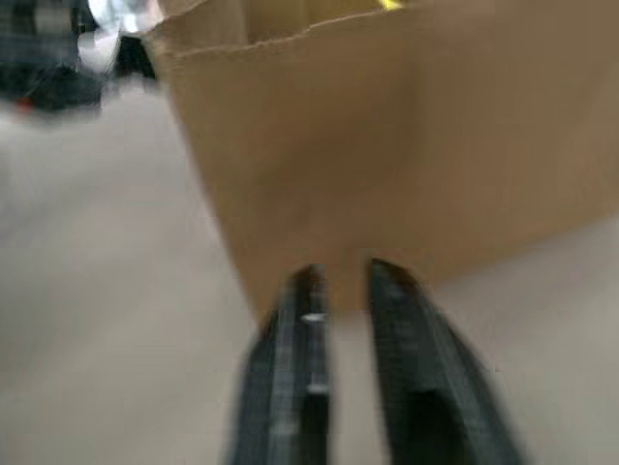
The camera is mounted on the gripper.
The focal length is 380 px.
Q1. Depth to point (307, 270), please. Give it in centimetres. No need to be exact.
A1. 9

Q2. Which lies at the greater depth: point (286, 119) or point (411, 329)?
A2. point (286, 119)

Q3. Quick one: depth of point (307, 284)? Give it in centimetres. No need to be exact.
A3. 8

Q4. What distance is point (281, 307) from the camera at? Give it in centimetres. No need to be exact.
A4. 8

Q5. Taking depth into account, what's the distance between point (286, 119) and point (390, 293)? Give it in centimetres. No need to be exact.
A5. 5

